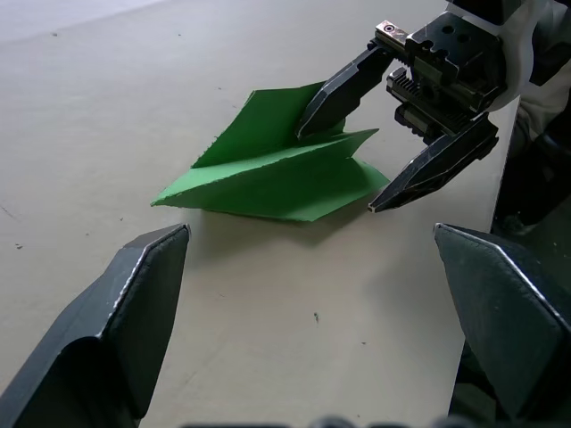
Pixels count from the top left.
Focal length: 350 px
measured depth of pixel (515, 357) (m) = 0.07
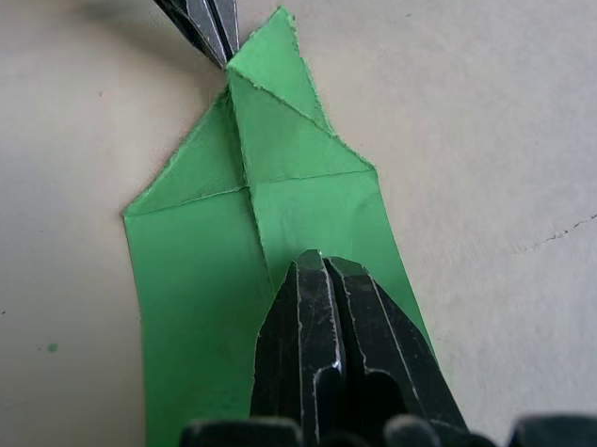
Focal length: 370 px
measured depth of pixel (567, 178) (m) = 0.12
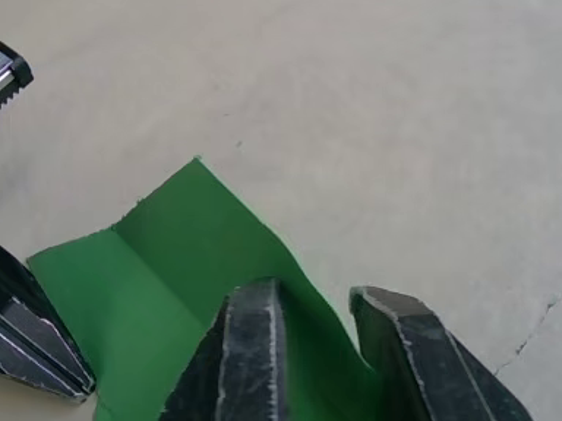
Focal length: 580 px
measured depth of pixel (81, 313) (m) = 0.15
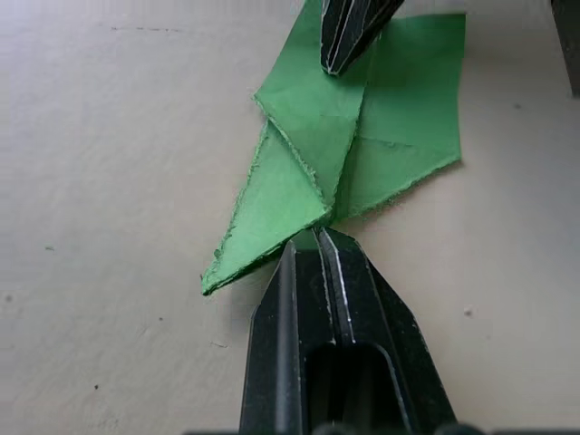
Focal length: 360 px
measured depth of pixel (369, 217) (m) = 0.11
